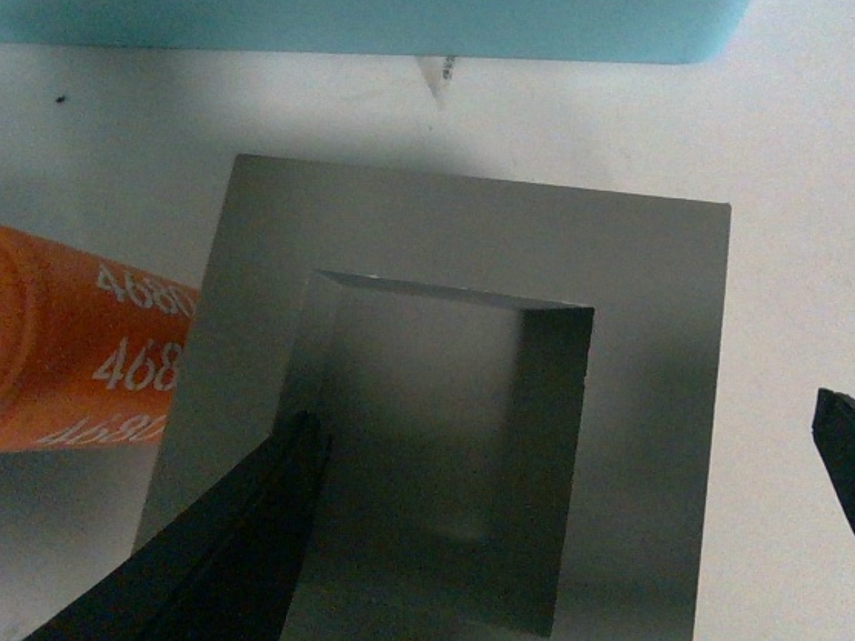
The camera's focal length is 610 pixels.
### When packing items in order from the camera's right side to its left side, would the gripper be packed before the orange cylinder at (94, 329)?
yes

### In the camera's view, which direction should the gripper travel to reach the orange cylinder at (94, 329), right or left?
left

